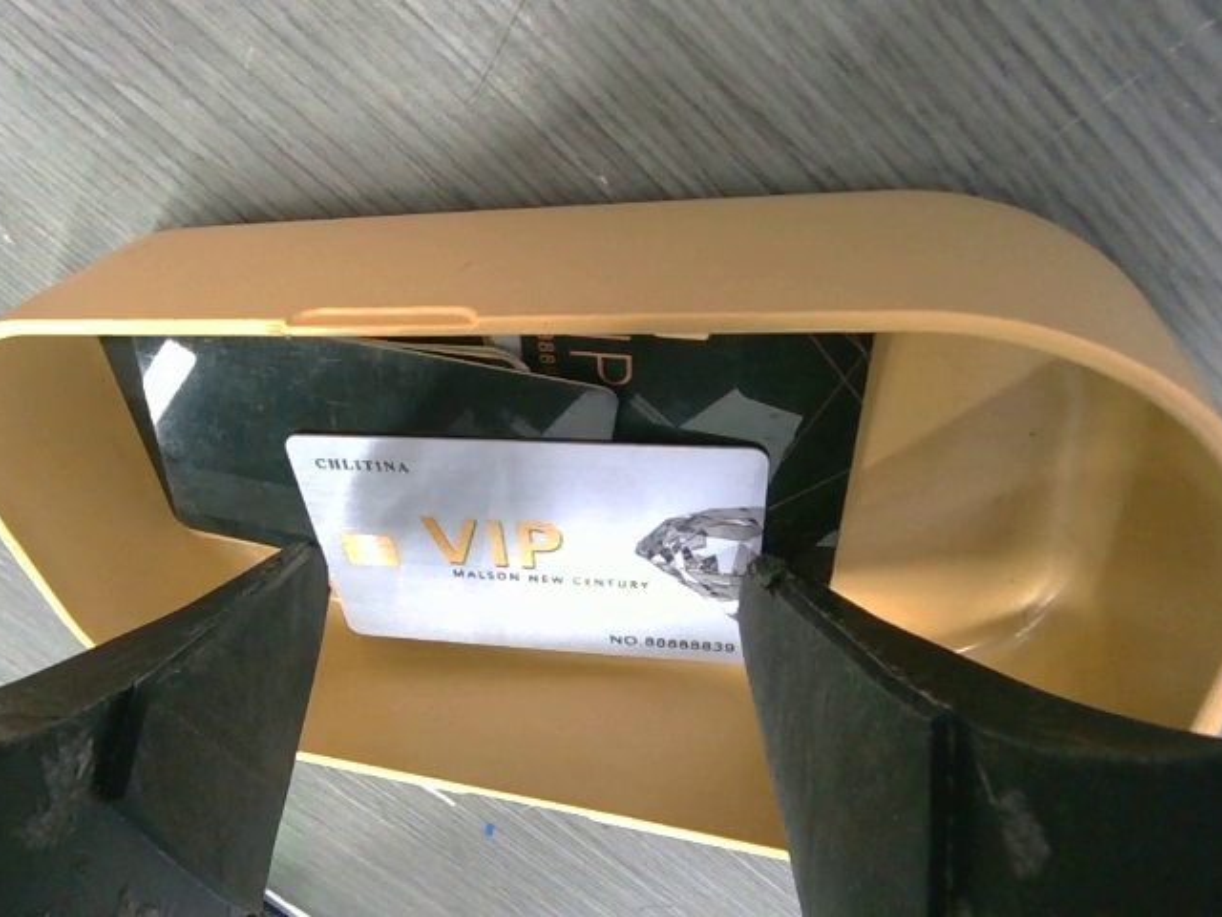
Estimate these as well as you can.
Query: If you rotated this photo by 180 degrees, would the black VIP card at (220, 392) be the lower of the two, compared with the silver-white VIP card at (506, 543)?
Result: yes
Query: Suppose the image is a map with north at the top. Is the black VIP card at (220, 392) north of the silver-white VIP card at (506, 543)?
Result: yes
Query: Does moving the silver-white VIP card at (506, 543) leftward, as the camera sees it, eat into the gap between it and the black VIP card at (220, 392)?
Result: yes
Query: If the black VIP card at (220, 392) were shoved sideways into the silver-white VIP card at (506, 543), which side of the black VIP card at (220, 392) would take the hit, left or right, as the camera sees it?
Result: right
